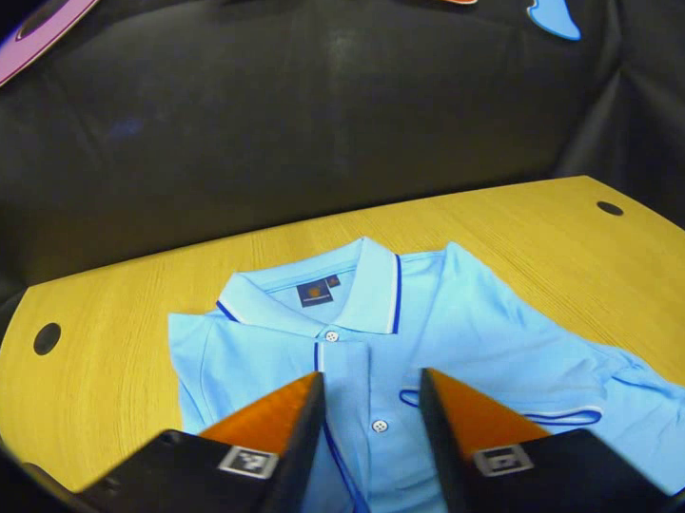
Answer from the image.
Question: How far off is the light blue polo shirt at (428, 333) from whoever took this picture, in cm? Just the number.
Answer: 21

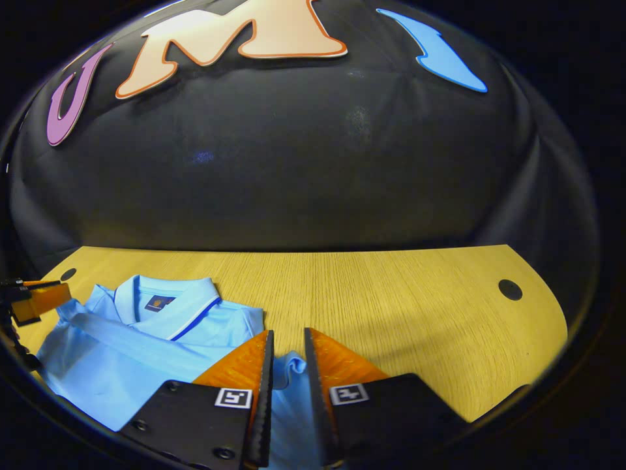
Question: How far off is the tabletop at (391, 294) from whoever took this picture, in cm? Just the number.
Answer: 24

